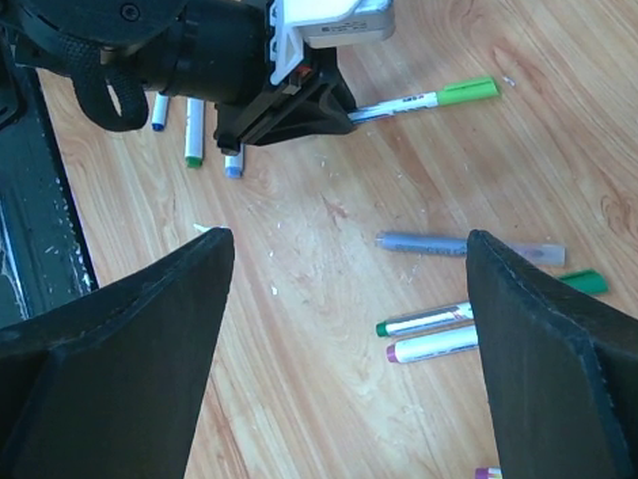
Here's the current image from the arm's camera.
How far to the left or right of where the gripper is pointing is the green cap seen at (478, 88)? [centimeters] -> From here, 7.9 centimeters to the right.
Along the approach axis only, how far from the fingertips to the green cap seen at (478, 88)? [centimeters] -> The green cap seen at (478, 88) is 19.3 centimeters ahead.
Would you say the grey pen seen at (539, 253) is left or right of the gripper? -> For the grey pen seen at (539, 253), it's right.
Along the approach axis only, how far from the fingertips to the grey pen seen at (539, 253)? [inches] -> Close to 3.6 inches.
